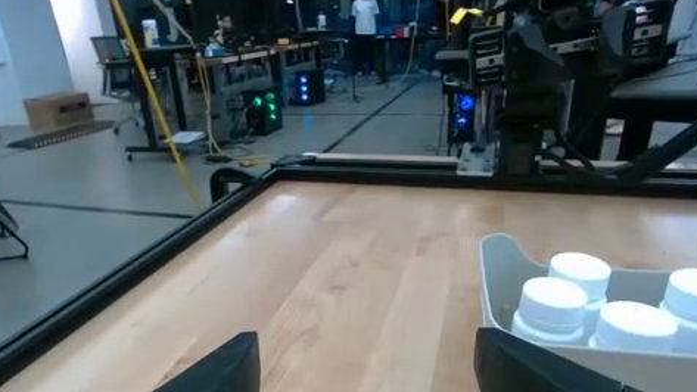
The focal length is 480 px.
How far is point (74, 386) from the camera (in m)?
0.35
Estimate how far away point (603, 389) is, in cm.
7.2
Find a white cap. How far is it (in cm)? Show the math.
Pixel: (579, 268)
Edges: (556, 255), (606, 288)
Size in pixels = √((606 − 556)² + (288 − 255)²) = 60 px
True size ≈ 3.6 cm
Depth = focal length × true size / size in pixels = 480 × 3.6 / 60 = 28.8 cm
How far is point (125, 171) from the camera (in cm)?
418.2
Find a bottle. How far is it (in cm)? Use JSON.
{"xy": [554, 299], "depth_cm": 27.7}
